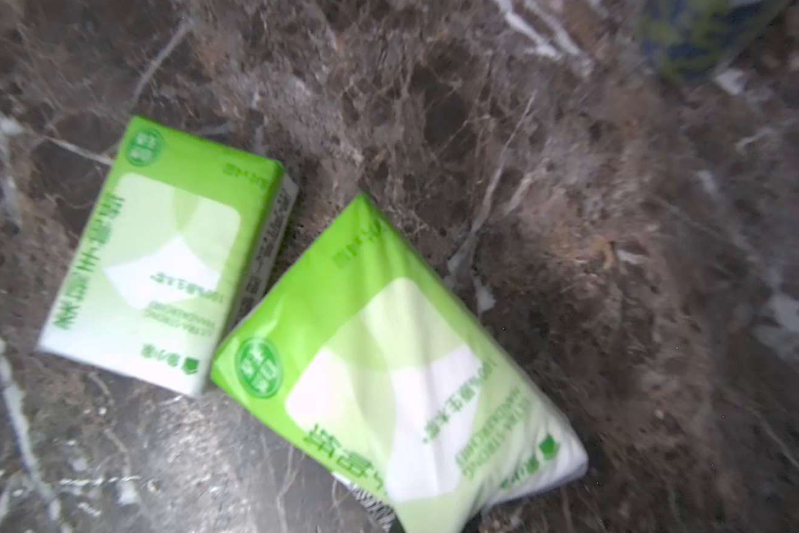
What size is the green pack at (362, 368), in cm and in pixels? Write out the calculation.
Physical size ≈ 6.2 cm
Opposite edges: (281, 279), (489, 505)
Apparent size = √((489 − 281)² + (505 − 279)²) = 307 px
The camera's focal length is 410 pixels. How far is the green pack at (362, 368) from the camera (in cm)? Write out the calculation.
Distance from the camera = focal length × physical size / apparent size = 410 × 6.2 / 307 = 8.3 cm
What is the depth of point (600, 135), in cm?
15.5
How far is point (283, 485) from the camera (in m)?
0.14
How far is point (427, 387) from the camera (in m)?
0.08
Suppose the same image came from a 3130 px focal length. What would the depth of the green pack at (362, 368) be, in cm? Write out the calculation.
Distance from the camera = focal length × physical size / apparent size = 3130 × 6.2 / 307 = 63.2 cm
